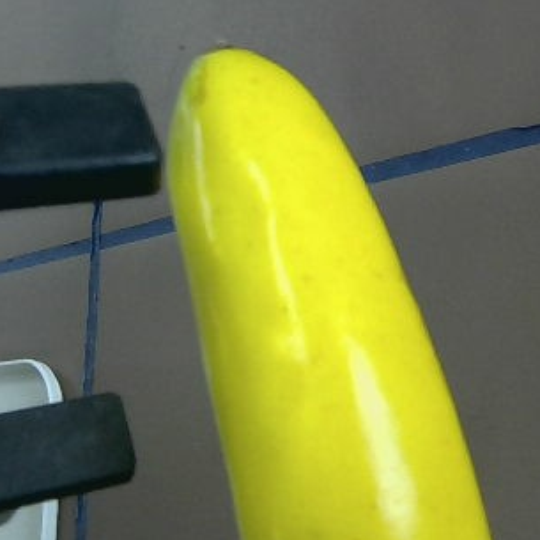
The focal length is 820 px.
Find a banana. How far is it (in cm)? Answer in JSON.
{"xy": [358, 501], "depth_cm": 11.9}
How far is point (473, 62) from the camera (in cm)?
36.4
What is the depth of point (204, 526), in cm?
41.9
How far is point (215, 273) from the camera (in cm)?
14.2
